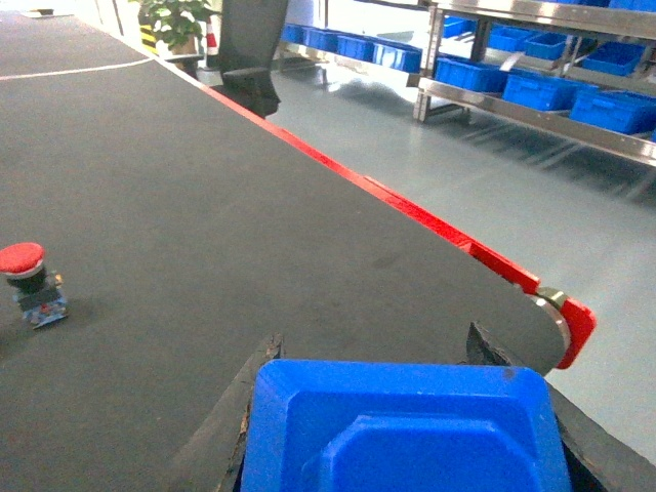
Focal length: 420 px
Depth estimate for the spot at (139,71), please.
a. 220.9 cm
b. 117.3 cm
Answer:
b
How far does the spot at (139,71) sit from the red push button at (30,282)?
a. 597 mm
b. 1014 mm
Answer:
b
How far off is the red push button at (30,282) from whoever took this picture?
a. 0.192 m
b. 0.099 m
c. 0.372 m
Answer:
c
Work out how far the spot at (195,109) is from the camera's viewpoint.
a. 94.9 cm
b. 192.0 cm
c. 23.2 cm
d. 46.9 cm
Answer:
a
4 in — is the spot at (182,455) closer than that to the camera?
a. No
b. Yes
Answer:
b
